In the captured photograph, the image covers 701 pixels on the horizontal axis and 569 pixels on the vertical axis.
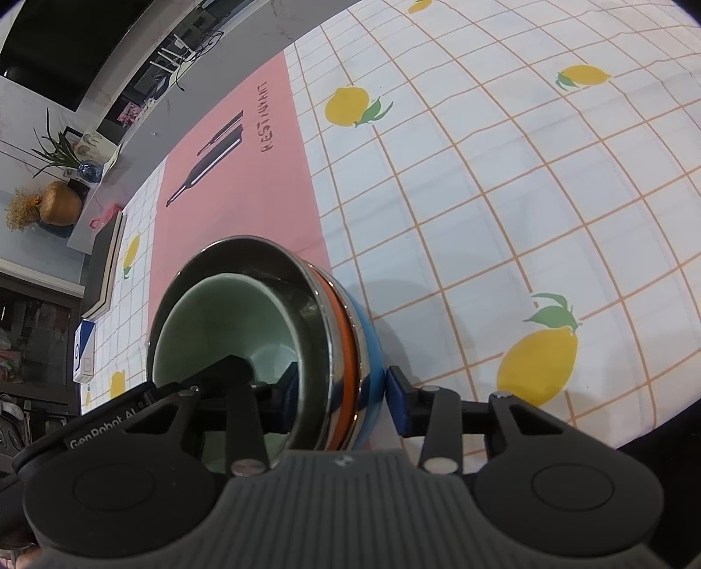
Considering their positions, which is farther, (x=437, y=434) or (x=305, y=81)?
(x=305, y=81)

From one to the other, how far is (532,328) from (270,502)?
0.166m

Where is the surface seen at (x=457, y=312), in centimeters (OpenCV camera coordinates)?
(6.7, 1.1, 18.9)

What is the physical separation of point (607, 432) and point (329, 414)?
0.150 m

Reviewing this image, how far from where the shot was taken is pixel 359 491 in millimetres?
49

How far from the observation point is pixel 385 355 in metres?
0.206

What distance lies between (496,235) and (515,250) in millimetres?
16

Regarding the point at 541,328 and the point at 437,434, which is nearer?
the point at 437,434

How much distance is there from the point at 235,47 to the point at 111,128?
102.4 centimetres

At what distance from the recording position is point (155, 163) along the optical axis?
155.2 centimetres

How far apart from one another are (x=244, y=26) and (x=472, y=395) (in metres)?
1.570

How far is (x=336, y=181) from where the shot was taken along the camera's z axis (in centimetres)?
26.7

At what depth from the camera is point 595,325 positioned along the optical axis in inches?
5.59

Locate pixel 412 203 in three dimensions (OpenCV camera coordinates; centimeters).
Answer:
(4.7, -6.5, 22.4)

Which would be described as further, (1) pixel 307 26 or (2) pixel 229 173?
(1) pixel 307 26

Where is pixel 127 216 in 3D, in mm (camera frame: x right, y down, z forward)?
(-475, -172, 587)

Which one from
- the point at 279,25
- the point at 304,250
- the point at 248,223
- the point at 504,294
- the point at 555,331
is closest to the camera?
the point at 555,331

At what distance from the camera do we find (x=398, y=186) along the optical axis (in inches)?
9.18

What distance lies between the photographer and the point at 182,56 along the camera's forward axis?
1.178 meters

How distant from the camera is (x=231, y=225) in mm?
332

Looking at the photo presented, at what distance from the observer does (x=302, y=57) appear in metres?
0.371

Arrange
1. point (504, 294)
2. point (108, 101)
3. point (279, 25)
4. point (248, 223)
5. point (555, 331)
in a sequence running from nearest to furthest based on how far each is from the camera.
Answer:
point (555, 331) < point (504, 294) < point (248, 223) < point (279, 25) < point (108, 101)

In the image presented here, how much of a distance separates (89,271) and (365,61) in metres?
0.707
